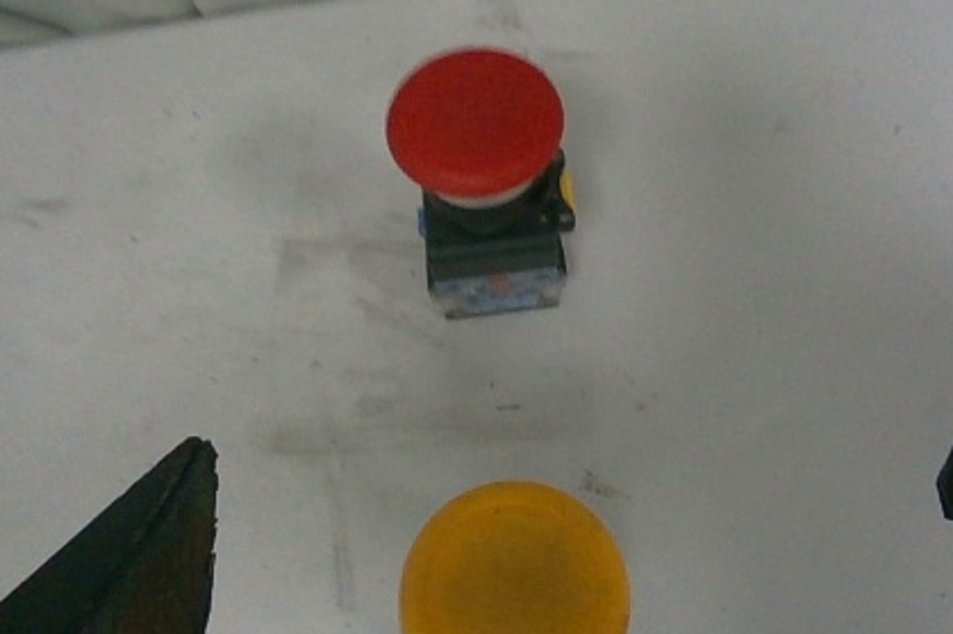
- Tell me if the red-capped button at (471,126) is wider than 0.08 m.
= no
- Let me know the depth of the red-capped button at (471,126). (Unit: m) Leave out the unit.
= 0.188
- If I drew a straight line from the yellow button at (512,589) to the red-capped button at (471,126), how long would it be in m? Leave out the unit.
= 0.091
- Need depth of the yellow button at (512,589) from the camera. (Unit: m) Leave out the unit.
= 0.146
